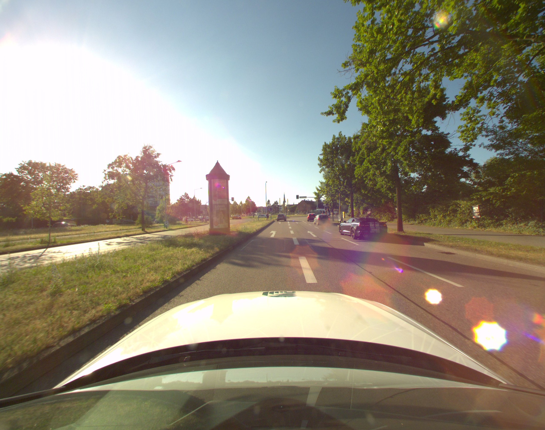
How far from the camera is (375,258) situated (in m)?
7.02

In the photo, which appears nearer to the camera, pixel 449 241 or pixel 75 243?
pixel 449 241

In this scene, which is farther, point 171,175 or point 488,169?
point 171,175

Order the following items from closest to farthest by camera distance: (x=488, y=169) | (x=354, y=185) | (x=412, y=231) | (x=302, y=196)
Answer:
1. (x=488, y=169)
2. (x=412, y=231)
3. (x=354, y=185)
4. (x=302, y=196)

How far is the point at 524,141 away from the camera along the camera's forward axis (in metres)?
9.85

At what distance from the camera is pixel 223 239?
420 inches

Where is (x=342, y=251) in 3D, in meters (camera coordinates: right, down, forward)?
(2.71, 1.52, 8.40)

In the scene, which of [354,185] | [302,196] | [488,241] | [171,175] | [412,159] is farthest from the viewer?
[302,196]

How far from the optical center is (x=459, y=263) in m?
6.12

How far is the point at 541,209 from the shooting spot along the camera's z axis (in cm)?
1064

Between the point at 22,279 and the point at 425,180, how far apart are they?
57.1 ft

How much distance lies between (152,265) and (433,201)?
79.9 ft

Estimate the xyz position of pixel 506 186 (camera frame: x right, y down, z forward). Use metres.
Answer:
(15.37, -1.81, 13.60)

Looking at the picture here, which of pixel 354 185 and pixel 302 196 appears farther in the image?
pixel 302 196

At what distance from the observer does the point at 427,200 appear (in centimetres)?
2095

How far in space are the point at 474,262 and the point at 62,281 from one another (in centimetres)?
1084

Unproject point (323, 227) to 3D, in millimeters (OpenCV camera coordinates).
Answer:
(5342, 1540, 23258)

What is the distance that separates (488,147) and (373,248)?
1016 centimetres

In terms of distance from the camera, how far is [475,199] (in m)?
13.9

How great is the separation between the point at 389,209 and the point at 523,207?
1413 cm

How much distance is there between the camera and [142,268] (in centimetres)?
526

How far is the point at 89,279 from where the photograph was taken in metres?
4.25

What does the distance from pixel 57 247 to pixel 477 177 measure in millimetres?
31222
